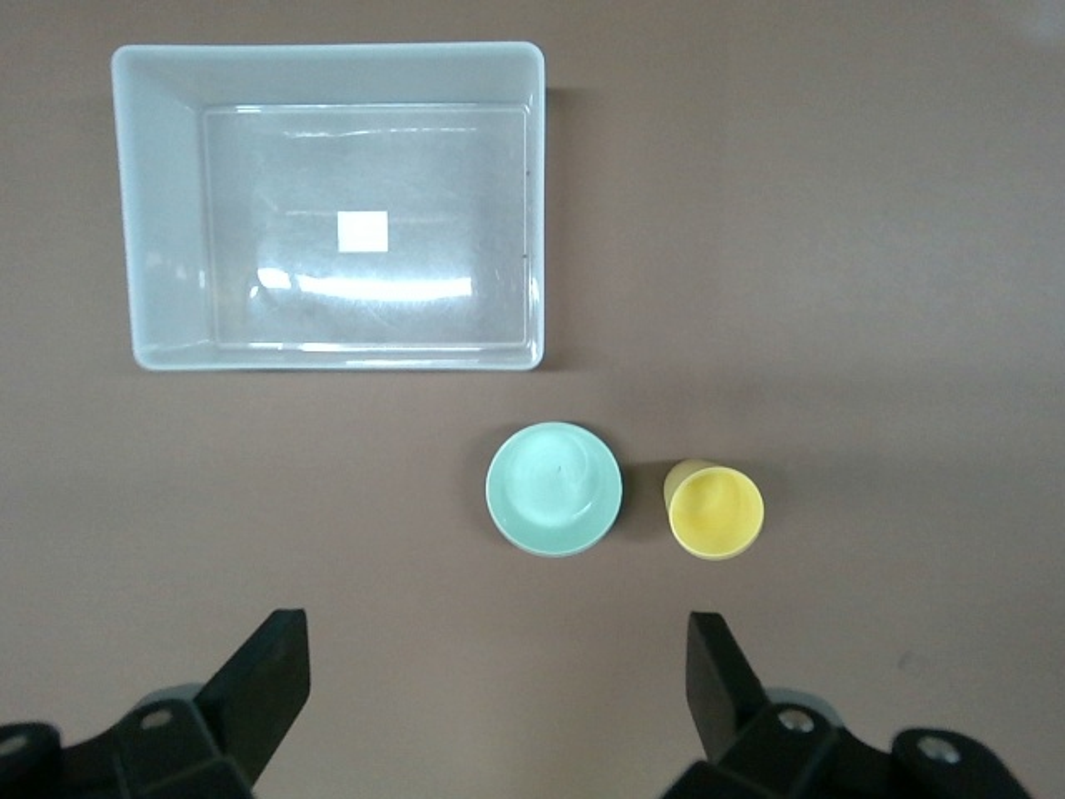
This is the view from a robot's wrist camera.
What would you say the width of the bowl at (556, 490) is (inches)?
roughly 4.8 inches
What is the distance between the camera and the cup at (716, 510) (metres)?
The cup at (716, 510) sits about 0.572 metres away.
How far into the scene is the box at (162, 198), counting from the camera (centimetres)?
About 52.2 centimetres.
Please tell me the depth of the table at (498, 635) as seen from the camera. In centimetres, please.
That's 62.2 centimetres.
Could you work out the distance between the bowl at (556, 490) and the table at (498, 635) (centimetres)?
Approximately 15.5 centimetres.
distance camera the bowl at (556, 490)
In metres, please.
Close to 0.602 metres.
